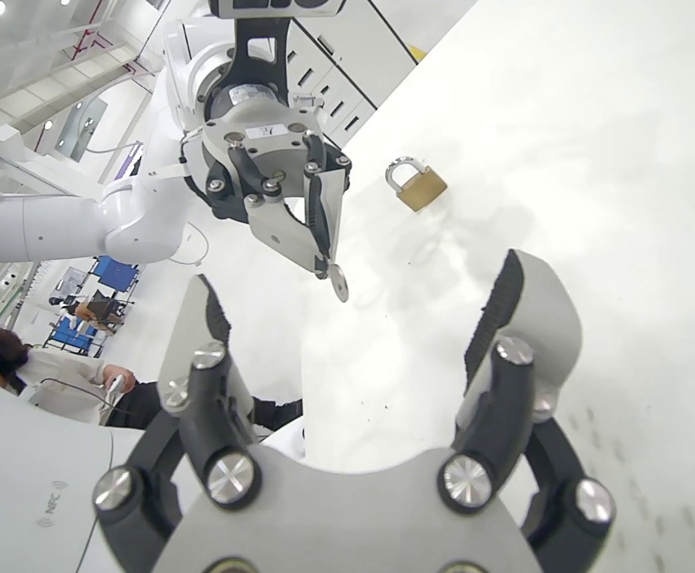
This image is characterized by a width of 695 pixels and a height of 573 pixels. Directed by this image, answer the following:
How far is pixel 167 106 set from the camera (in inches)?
11.11

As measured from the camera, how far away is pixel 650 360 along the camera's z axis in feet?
0.528

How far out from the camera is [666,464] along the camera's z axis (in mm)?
140

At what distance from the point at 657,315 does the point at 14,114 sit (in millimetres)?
6877

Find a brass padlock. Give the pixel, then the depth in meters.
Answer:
(418,185), 0.329 meters

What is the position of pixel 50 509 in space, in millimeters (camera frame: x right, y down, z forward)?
(-266, 203, 265)

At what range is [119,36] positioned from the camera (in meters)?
5.050

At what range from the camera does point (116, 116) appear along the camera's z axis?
16.962ft

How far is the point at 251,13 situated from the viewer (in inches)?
5.50

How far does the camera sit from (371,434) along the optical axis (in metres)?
0.274

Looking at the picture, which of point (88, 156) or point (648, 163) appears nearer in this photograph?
point (648, 163)

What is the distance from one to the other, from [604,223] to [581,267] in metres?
0.034

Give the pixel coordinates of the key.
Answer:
[341, 281]

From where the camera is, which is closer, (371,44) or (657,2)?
(657,2)

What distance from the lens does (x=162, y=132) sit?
11.20 inches

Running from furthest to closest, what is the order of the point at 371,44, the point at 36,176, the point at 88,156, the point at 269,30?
the point at 88,156 → the point at 36,176 → the point at 371,44 → the point at 269,30

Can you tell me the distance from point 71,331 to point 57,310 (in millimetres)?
468

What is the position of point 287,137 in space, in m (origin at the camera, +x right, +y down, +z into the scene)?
(-0.035, -0.090, 0.184)

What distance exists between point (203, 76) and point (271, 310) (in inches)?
81.43
